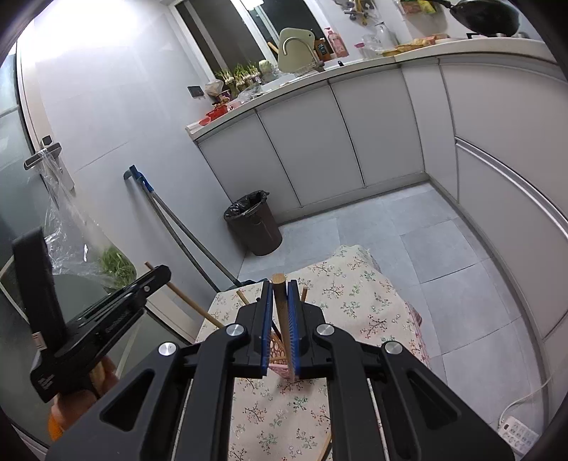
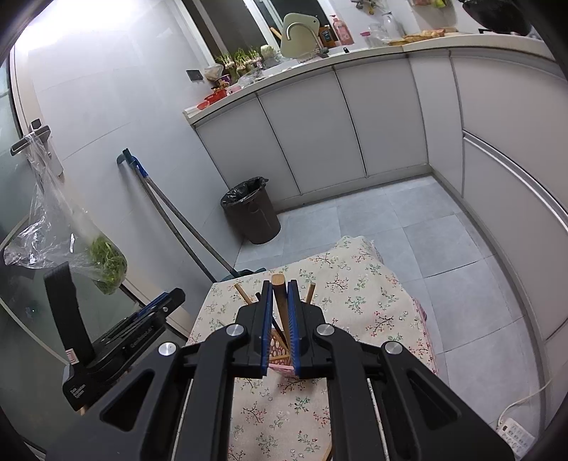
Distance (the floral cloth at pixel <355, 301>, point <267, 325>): 41.7 cm.
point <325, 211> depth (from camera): 121.9 cm.
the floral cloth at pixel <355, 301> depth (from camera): 44.8 cm.
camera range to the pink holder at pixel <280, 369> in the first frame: 35.0 cm.
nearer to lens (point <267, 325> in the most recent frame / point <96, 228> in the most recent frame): Point <267, 325> in the most recent frame.
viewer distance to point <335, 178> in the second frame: 118.9 cm.
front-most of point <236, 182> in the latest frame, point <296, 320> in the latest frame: Point <296, 320> in the latest frame.
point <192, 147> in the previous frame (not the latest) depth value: 109.3 cm.
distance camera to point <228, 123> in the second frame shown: 103.5 cm.
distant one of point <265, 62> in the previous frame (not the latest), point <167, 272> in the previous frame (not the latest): Point <265, 62> in the previous frame (not the latest).
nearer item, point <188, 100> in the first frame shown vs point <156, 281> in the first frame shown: Point <156, 281> in the first frame shown.
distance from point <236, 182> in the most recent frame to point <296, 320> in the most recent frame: 127.1 cm.
